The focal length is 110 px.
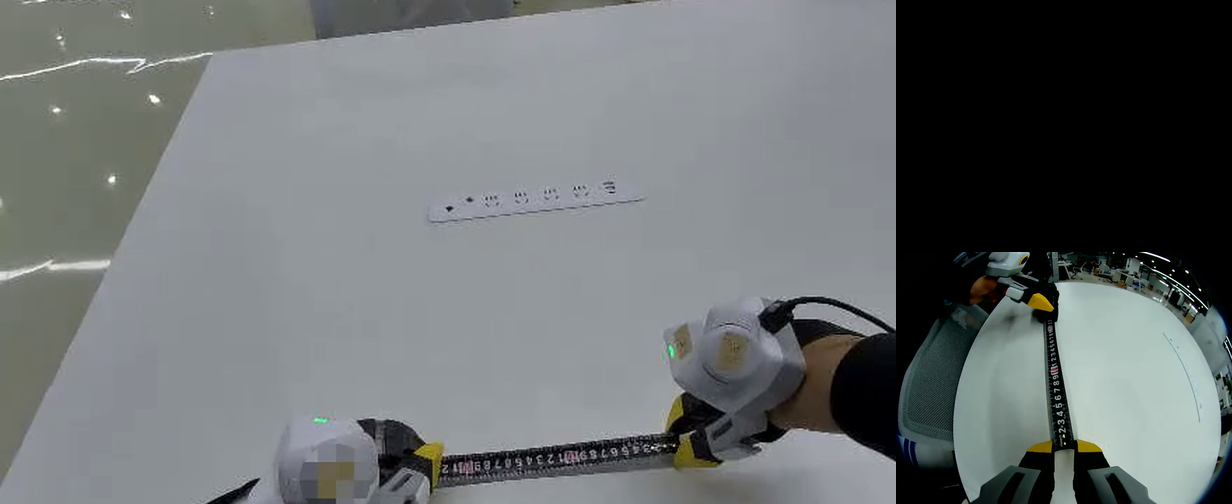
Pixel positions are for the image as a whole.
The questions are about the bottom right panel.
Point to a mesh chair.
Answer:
(927, 384)

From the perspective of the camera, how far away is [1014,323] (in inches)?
8.20

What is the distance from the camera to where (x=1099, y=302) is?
240mm

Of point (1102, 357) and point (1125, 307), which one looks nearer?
point (1102, 357)

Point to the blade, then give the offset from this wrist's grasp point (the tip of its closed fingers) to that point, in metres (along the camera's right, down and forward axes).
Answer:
[1056, 391], offset (-0.015, -0.055, 0.008)

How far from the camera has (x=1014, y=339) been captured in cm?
18.8

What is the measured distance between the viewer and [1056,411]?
0.399ft

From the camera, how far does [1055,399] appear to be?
128 mm

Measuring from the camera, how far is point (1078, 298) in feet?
0.807

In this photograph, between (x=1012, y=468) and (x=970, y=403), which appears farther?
(x=970, y=403)

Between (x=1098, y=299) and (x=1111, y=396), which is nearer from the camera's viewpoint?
(x=1111, y=396)

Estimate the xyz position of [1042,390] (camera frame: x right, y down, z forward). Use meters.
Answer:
(-0.031, 0.007, 0.149)

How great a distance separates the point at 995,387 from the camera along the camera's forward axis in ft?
0.499

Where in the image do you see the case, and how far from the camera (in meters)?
(1047, 296), 0.165 meters

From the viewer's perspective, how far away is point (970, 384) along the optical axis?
155 mm

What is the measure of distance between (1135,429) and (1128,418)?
0.89 inches

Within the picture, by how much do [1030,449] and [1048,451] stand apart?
15mm

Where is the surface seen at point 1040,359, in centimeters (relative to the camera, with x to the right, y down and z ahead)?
(-3.9, -4.0, 16.7)

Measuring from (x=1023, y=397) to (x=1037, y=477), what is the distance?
113 mm

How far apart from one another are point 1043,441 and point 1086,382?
0.316 feet
